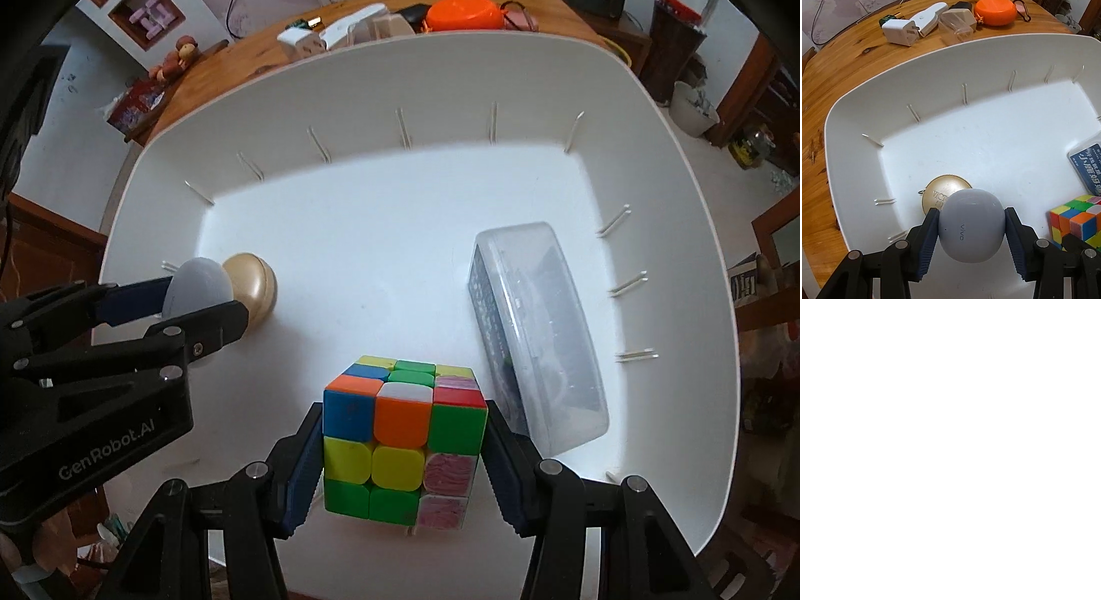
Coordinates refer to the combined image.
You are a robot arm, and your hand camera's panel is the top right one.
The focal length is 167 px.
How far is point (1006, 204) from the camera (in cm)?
16.4
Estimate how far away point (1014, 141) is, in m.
0.174
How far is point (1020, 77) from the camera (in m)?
0.163
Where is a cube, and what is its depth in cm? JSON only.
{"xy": [1084, 222], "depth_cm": 10.3}
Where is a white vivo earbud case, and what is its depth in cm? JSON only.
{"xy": [971, 229], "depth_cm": 10.0}
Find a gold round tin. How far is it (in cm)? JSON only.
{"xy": [940, 195], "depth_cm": 15.0}
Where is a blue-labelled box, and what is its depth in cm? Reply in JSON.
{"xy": [1100, 167], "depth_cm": 12.9}
